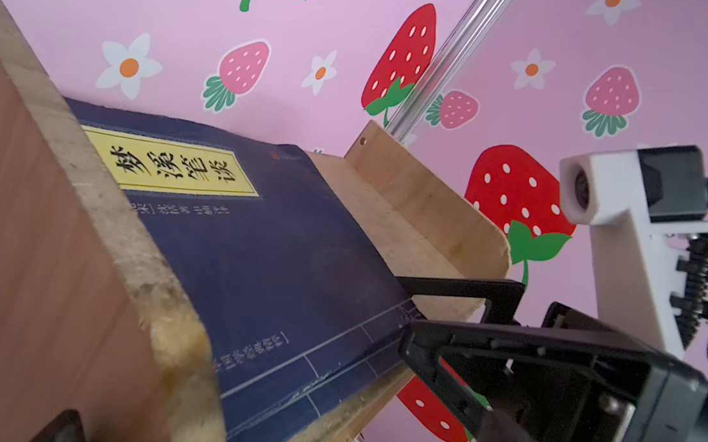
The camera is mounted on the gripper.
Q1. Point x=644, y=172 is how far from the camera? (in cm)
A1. 21.2 centimeters

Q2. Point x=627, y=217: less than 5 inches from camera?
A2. no

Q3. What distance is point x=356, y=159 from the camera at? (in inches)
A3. 18.7 inches

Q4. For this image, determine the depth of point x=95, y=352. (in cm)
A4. 9.3 centimeters

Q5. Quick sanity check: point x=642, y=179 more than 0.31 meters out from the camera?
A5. no

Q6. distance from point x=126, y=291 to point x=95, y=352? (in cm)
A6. 1.8 centimeters

